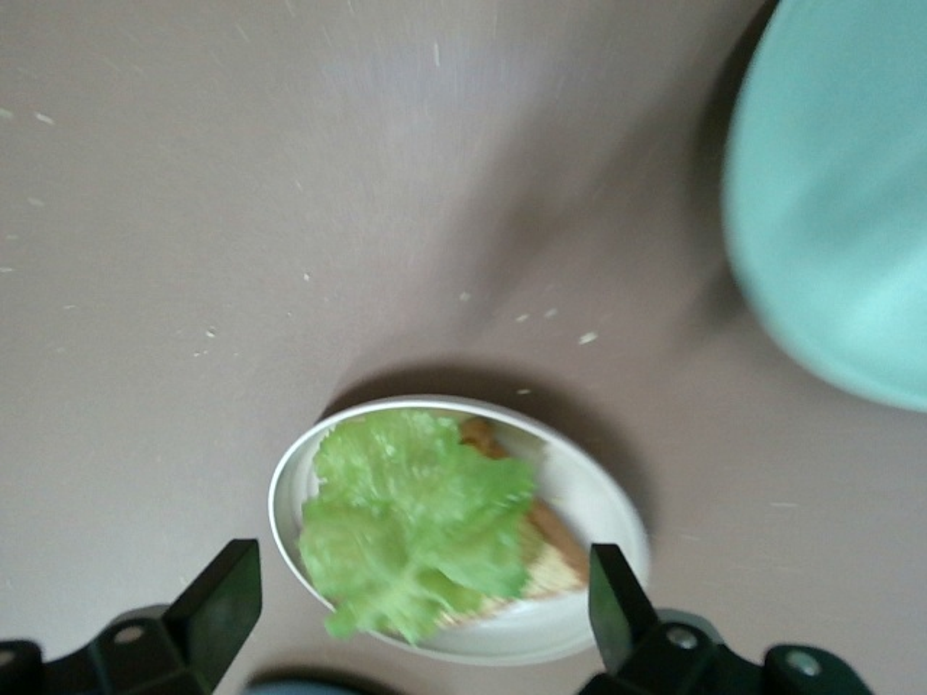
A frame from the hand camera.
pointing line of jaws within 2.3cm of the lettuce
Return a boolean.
False
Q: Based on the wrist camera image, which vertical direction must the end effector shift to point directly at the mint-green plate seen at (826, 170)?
up
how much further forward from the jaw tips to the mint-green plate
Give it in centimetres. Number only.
3.9
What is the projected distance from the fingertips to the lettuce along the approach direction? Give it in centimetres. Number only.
12.5
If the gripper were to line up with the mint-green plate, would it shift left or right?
right
